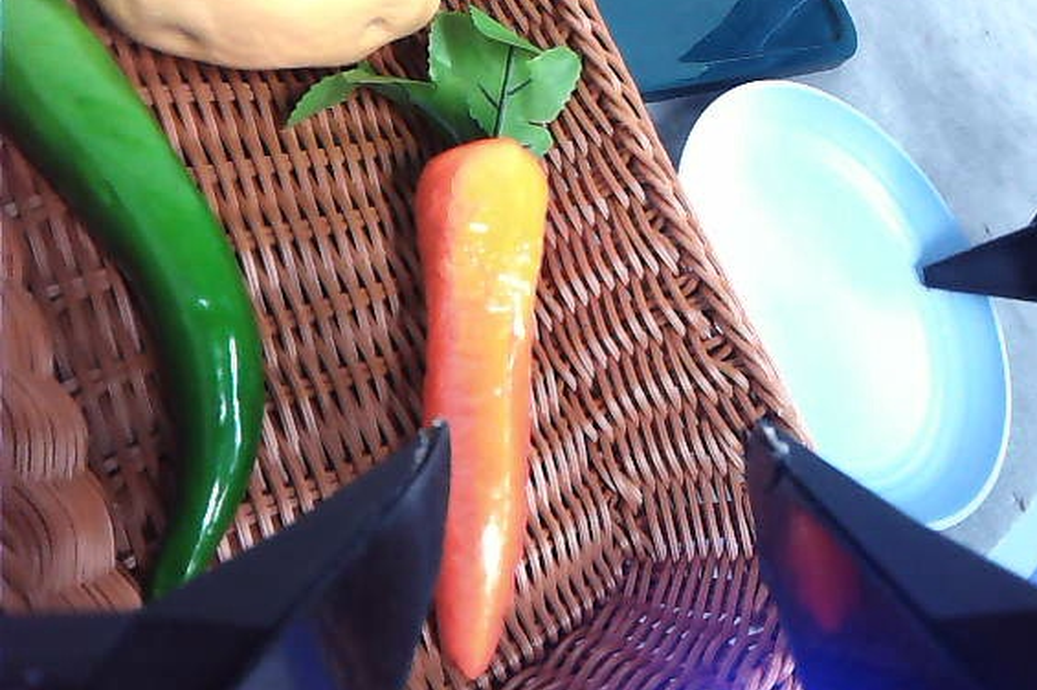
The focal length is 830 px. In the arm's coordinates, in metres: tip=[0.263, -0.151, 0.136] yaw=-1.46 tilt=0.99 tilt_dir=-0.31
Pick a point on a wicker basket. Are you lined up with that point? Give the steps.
Wicker basket: pixel (643, 619)
Spot straight below the gripper: (355, 596)
Error right in the image ≈ -0.010 m (measured in the arm's xy plane; from this camera angle, the point appears right of the landing spot)
Error up in the image ≈ -0.022 m
Image right, in the arm's axes = (cos(yaw), sin(yaw)) = (cos(-1.46), sin(-1.46)) = (0.111, -0.994)
Image up, in the arm's axes = (-sin(yaw), cos(yaw)) = (0.994, 0.111)
Move = error right · image right + error up · image up = -0.010 · (0.111, -0.994) + (-0.022) · (0.994, 0.111) = (-0.023, 0.007) m
Target = tip + move = (0.263, -0.151) + (-0.023, 0.007) = (0.240, -0.144) m
Distance to move = √((-0.023)² + 0.007²) = 0.024 m
Lined up (within 0.02 m)? 0.024 ≥ 0.02, so no
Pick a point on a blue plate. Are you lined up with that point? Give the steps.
Blue plate: pixel (821, 217)
Spot straight below the gripper: (355, 596)
Error right in the image ≈ 0.200 m
Error up in the image ≈ 0.189 m
Image right, in the arm's axes = (cos(yaw), sin(yaw)) = (cos(-1.46), sin(-1.46)) = (0.111, -0.994)
Image up, in the arm's axes = (-sin(yaw), cos(yaw)) = (0.994, 0.111)
Move = error right · image right + error up · image up = 0.200 · (0.111, -0.994) + 0.189 · (0.994, 0.111) = (0.210, -0.178) m
Target = tip + move = (0.263, -0.151) + (0.210, -0.178) = (0.473, -0.329) m
Distance to move = √(0.210² + (-0.178)²) = 0.275 m
Lined up (within 0.02 m)? 0.275 ≥ 0.02, so no
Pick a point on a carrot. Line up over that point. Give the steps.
Carrot: pixel (483, 189)
Spot straight below the gripper: (355, 596)
Error right in the image ≈ 0.006 m
Error up in the image ≈ 0.100 m
Image right, in the arm's axes = (cos(yaw), sin(yaw)) = (cos(-1.46), sin(-1.46)) = (0.111, -0.994)
Image up, in the arm's axes = (-sin(yaw), cos(yaw)) = (0.994, 0.111)
Move = error right · image right + error up · image up = 0.006 · (0.111, -0.994) + 0.100 · (0.994, 0.111) = (0.100, 0.005) m
Target = tip + move = (0.263, -0.151) + (0.100, 0.005) = (0.363, -0.146) m
Distance to move = √(0.100² + 0.005²) = 0.100 m
Lined up before the move (within 0.02 m)? 0.100 ≥ 0.02, so no
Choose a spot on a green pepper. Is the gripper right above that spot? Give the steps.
Green pepper: pixel (76, 114)
Spot straight below the gripper: (355, 596)
Error right in the image ≈ -0.089 m
Error up in the image ≈ 0.089 m
Image right, in the arm's axes = (cos(yaw), sin(yaw)) = (cos(-1.46), sin(-1.46)) = (0.111, -0.994)
Image up, in the arm's axes = (-sin(yaw), cos(yaw)) = (0.994, 0.111)
Move = error right · image right + error up · image up = -0.089 · (0.111, -0.994) + 0.089 · (0.994, 0.111) = (0.079, 0.098) m
Target = tip + move = (0.263, -0.151) + (0.079, 0.098) = (0.342, -0.053) m
Distance to move = √(0.079² + 0.098²) = 0.126 m
Lined up (within 0.02 m)? 0.126 ≥ 0.02, so no
